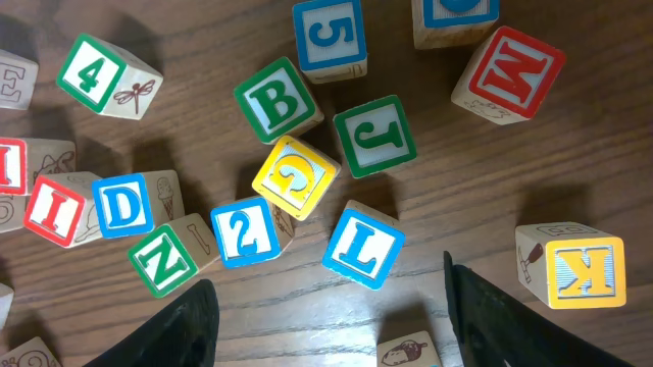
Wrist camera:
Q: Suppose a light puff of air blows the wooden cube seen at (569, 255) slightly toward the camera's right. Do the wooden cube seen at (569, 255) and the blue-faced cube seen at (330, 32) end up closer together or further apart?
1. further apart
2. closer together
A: 1
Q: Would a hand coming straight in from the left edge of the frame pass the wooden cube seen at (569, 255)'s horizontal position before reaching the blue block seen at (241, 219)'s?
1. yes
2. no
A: 2
